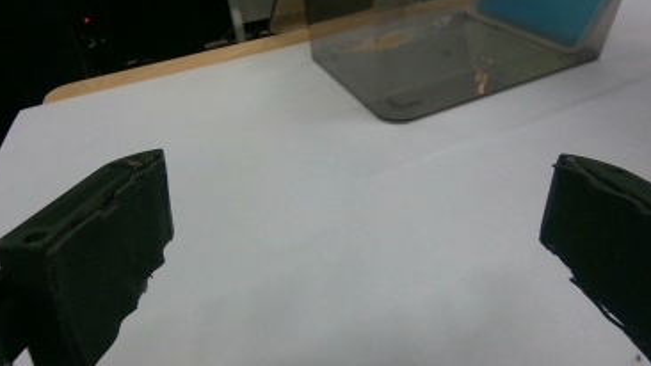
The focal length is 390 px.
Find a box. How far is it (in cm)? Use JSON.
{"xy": [449, 18], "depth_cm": 25.1}
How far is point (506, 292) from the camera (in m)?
0.173
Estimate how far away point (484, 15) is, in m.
0.260
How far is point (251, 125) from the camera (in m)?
0.306
